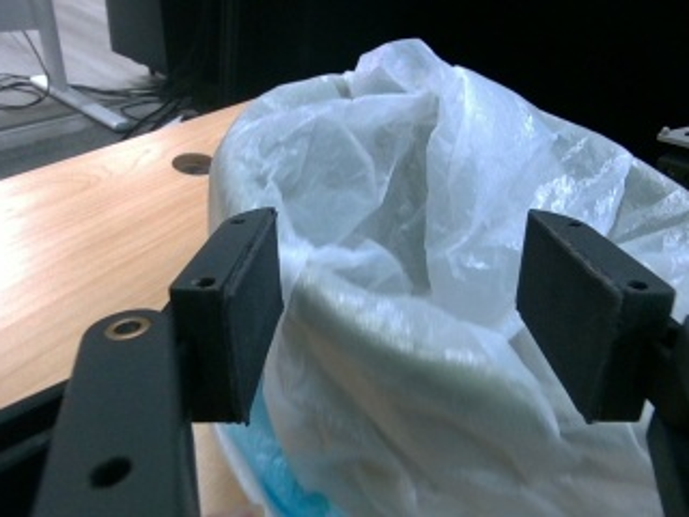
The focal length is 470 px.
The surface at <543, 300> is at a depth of 10 cm.
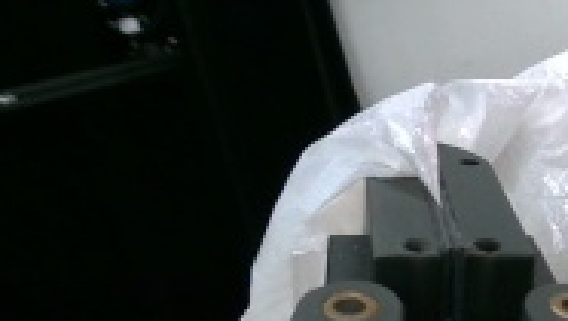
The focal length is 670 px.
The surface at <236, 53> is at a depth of 171 cm.
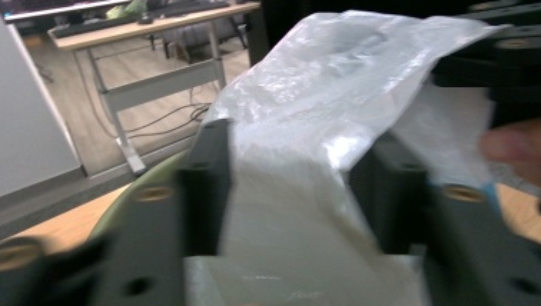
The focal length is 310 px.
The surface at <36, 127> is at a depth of 151 cm.
